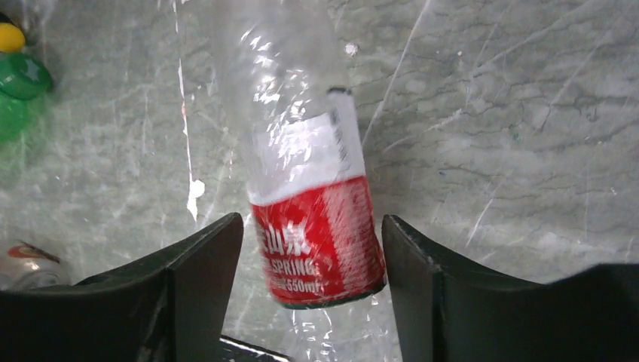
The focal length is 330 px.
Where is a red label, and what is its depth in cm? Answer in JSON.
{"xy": [325, 267], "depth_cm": 12.1}
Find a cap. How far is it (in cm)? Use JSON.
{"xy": [25, 77], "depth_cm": 23.7}
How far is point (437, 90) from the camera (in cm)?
16.8
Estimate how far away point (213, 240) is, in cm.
11.0
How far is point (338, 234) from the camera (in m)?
0.121
